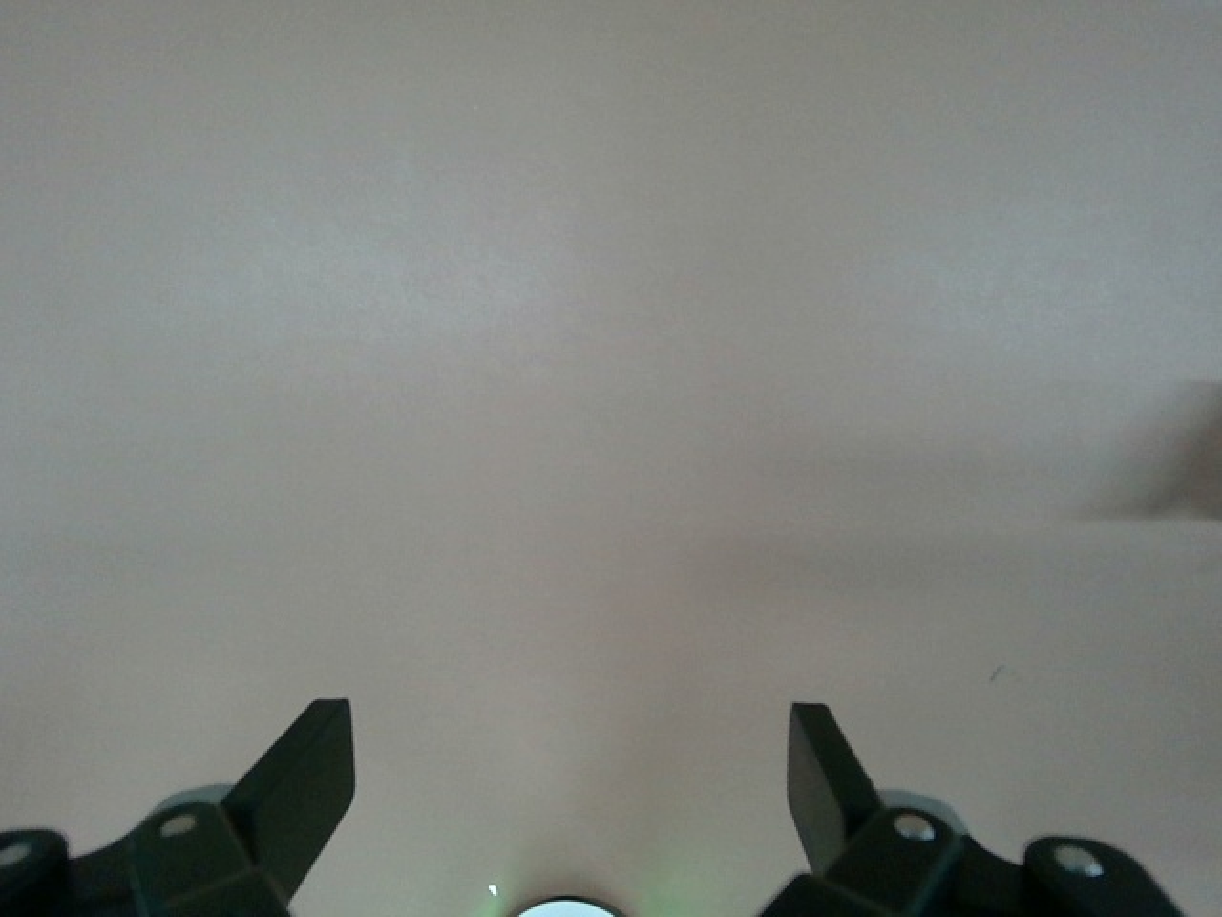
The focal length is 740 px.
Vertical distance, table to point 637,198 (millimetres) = 0
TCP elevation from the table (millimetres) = 486
